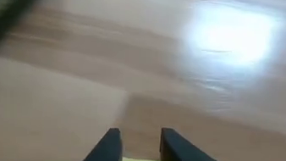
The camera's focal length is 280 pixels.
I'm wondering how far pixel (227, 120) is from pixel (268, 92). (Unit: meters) About 0.028 meters.
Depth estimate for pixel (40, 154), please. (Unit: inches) About 3.9 inches.
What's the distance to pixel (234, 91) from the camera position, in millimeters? About 130 millimeters.
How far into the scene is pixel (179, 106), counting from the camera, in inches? About 4.8 inches.
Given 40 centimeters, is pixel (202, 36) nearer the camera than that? Yes.
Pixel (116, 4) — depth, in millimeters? About 173 millimeters.
